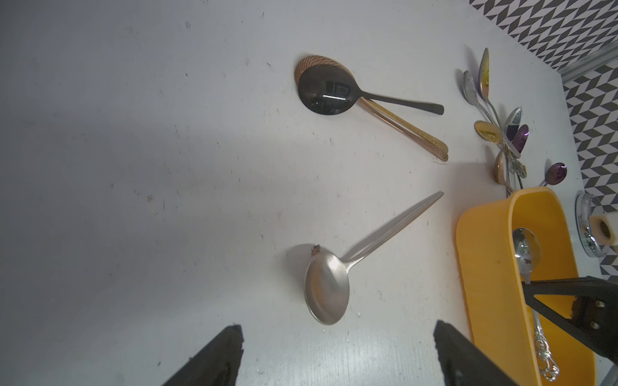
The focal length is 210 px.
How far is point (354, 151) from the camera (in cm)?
22.6
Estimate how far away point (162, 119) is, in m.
0.15
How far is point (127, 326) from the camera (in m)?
0.13
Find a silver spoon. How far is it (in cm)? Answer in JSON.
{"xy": [327, 283], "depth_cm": 17.9}
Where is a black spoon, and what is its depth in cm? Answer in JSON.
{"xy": [329, 90], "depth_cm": 20.8}
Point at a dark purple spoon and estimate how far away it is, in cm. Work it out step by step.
Pixel: (520, 137)
Opposite edges: (515, 147), (527, 126)
Apparent size = sqrt((527 - 515)^2 + (147 - 126)^2) = 24 px
Physical size: about 4.3 cm
Depth = focal length * physical size / apparent size = 210 * 4.3 / 24 = 37.6 cm
